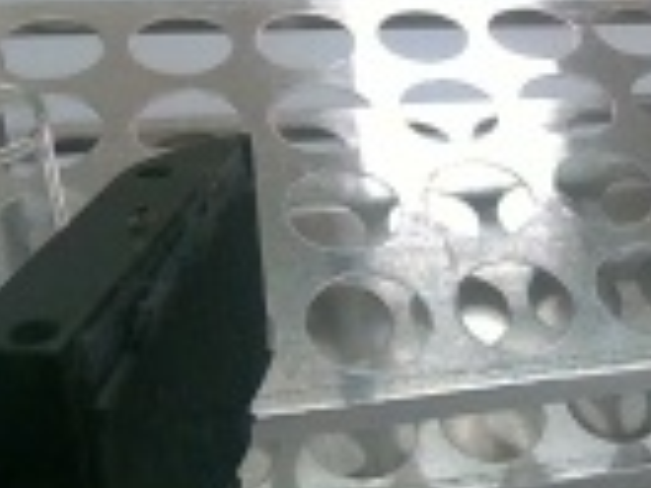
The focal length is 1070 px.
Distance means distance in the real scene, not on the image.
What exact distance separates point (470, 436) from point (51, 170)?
0.263 ft

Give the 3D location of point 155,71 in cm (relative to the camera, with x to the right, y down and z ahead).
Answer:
(-3.1, -3.3, 20.9)

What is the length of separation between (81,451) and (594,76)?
6.25 inches

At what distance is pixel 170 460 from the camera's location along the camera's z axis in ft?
0.265

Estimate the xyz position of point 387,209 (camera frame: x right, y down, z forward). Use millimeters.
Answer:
(11, -6, 180)

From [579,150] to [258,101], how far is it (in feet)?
0.193

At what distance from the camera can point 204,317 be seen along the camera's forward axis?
8.7cm

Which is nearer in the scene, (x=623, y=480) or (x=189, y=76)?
(x=623, y=480)

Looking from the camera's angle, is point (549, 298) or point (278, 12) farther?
point (278, 12)

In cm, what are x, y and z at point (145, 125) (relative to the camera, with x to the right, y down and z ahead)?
(-3.0, -2.1, 19.4)

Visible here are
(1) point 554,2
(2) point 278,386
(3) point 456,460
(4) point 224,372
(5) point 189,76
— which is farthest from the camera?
(1) point 554,2

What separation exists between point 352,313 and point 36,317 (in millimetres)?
96

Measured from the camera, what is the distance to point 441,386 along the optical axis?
0.157 metres

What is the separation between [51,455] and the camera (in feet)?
0.233

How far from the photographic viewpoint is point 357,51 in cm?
21.0

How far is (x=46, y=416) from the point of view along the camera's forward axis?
70mm

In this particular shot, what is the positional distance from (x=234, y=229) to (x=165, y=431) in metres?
0.019

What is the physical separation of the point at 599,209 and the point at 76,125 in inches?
3.59

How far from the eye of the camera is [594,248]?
174 mm

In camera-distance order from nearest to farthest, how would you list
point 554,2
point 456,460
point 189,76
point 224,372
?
point 224,372 < point 456,460 < point 189,76 < point 554,2

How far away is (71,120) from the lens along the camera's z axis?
0.194m

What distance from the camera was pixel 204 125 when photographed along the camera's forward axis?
0.636 ft

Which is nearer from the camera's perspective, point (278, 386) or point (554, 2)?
point (278, 386)
